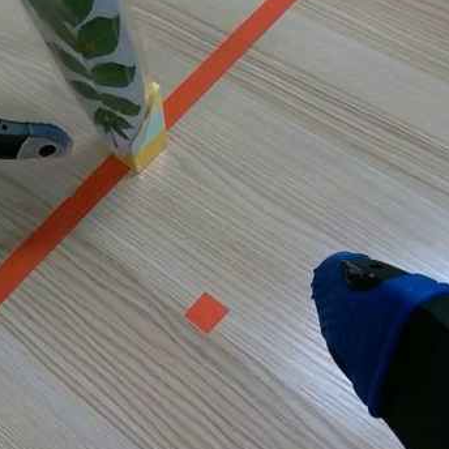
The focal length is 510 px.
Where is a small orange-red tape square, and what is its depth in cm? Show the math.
Position in the image: (205, 311)
Edges: (194, 325), (217, 300)
Size in pixels = sqrt((217 - 194)^2 + (325 - 300)^2) = 34 px
True size ≈ 2.1 cm
Depth = focal length * true size / size in pixels = 510 * 2.1 / 34 = 31.5 cm
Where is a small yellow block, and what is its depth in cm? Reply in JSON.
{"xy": [148, 139], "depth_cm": 34.0}
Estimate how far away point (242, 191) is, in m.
0.349
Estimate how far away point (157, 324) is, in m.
0.316
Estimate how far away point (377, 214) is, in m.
0.334
